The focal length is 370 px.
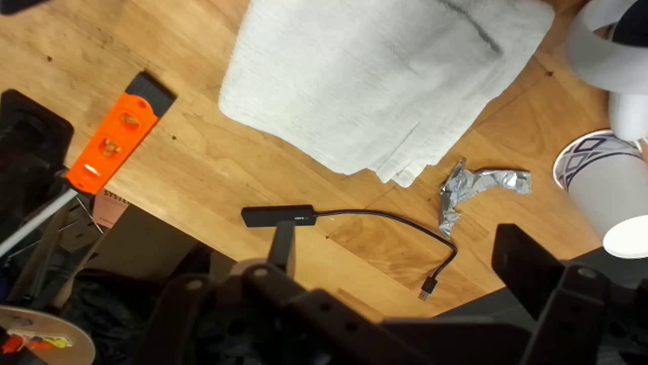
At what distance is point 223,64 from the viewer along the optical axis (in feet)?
1.16

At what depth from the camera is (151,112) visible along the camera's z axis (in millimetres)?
384

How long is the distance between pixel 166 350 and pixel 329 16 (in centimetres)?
28.0

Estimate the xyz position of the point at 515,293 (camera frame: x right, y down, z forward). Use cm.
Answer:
(7.3, 4.2, 14.3)

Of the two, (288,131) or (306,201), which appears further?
(306,201)

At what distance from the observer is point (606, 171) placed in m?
0.32

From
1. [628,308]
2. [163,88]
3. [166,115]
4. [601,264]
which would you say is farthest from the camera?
[601,264]

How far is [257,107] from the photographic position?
365 millimetres

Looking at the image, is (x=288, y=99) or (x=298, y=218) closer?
(x=288, y=99)

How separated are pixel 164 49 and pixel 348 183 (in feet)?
0.76

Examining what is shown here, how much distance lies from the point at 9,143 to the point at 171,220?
20.0 cm

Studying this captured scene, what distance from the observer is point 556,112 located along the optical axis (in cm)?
33.3

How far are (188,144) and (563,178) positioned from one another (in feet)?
1.30

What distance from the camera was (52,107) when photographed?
0.42 metres

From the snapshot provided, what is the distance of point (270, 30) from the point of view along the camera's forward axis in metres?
0.31

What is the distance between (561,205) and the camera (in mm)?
401

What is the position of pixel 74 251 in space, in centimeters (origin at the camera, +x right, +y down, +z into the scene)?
(-137.5, 36.5, 203.7)
